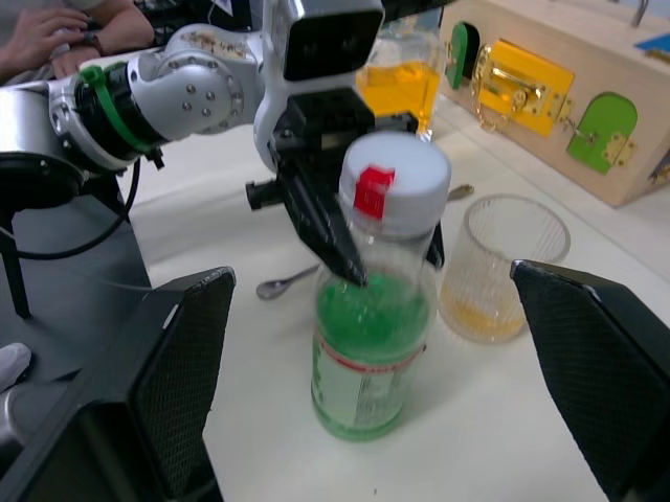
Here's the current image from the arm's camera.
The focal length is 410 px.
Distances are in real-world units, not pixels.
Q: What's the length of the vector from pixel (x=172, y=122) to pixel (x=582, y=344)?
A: Roughly 25.9 cm.
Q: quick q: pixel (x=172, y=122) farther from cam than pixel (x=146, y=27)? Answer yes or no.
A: No.
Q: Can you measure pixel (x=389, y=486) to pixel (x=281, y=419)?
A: Roughly 7.8 cm.
